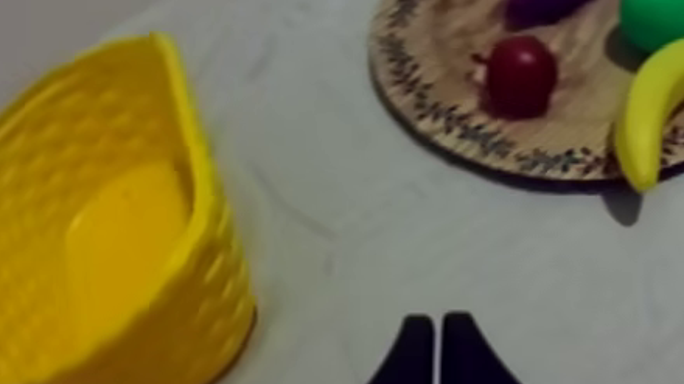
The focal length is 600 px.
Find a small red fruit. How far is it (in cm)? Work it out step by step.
Position in the image: (523, 62)
Edge pixels: (521, 36), (521, 117)
Size in pixels = 117 - 36 = 81 px
Real size ~ 5.3 cm
Depth = focal length * real size / size in pixels = 600 * 5.3 / 81 = 39.3 cm
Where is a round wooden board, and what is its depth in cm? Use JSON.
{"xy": [439, 28], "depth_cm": 45.8}
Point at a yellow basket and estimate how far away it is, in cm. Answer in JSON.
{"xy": [142, 257], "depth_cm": 39.3}
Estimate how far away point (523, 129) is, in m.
0.384
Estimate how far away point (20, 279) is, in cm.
34.3
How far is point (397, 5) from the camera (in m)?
0.478
